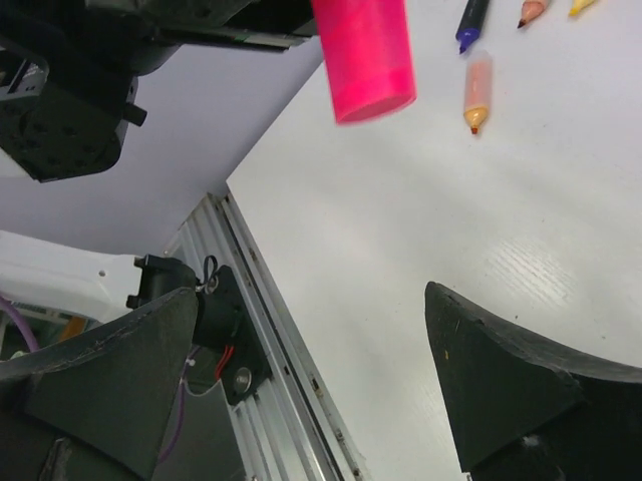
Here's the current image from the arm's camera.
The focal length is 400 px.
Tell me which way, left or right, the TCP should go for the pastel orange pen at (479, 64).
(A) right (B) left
A
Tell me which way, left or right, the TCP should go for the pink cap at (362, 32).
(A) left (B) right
B
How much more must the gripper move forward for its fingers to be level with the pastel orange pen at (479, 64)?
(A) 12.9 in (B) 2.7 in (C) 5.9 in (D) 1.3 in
A
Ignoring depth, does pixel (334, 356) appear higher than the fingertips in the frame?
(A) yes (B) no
B
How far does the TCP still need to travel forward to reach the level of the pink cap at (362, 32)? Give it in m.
0.017 m.
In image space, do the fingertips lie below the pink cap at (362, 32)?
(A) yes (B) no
A
